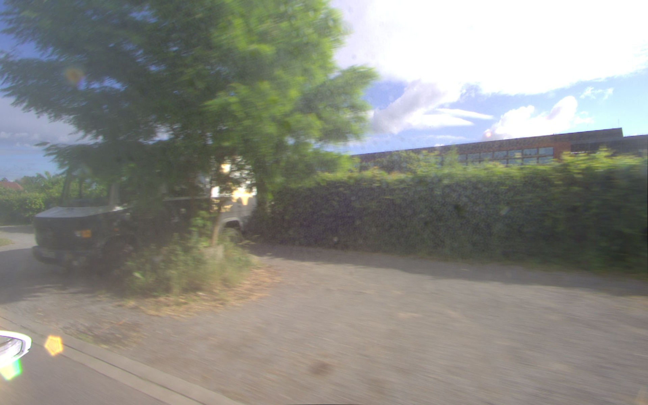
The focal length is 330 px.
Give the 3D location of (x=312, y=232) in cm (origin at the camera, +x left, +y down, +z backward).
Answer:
(38, 72, -1050)

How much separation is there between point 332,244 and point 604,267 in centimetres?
626

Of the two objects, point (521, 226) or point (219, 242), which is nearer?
point (219, 242)

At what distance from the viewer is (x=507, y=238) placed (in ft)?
26.2

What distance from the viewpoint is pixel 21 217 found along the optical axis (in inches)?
956

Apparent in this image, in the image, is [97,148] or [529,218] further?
[529,218]

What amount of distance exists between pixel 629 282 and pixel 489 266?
7.01 feet

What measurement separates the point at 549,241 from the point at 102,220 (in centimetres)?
945

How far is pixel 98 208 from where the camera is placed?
20.9 ft

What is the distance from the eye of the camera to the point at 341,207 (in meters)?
10.2

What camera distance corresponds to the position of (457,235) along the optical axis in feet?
27.2

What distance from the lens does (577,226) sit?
7.25 m

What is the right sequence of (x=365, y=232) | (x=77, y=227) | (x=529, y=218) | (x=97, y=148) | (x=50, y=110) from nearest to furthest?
(x=97, y=148), (x=50, y=110), (x=77, y=227), (x=529, y=218), (x=365, y=232)

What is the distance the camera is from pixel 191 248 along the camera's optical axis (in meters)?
5.83

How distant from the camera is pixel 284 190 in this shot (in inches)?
455

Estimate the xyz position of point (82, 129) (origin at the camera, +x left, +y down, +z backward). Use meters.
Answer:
(3.83, -1.21, -5.25)

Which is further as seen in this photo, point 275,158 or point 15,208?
point 15,208

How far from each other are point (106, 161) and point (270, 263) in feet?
11.6

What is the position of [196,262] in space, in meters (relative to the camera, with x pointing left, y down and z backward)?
(2.22, 0.90, -5.75)

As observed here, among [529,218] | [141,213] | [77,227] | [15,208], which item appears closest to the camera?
[77,227]

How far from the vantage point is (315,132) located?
16.5ft

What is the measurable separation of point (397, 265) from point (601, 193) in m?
4.53

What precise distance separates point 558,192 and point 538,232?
98cm
